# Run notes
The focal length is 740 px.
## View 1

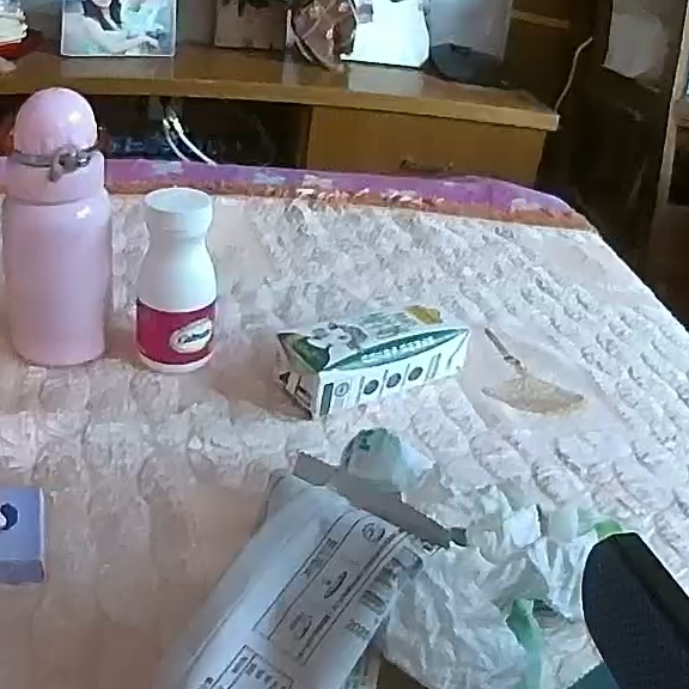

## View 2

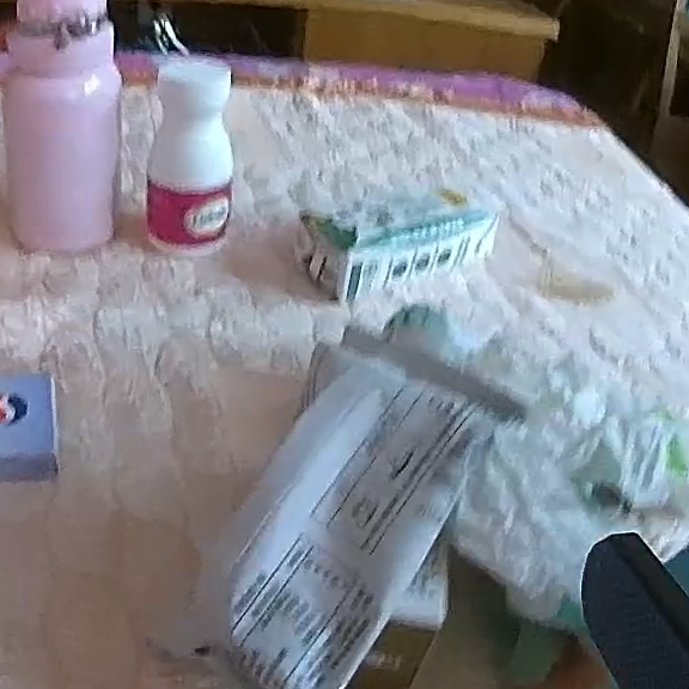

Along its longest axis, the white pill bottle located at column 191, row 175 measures 108 mm.
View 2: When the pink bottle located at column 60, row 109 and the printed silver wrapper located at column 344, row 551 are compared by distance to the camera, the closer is the printed silver wrapper.
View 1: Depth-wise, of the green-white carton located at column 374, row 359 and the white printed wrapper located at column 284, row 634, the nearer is the white printed wrapper.
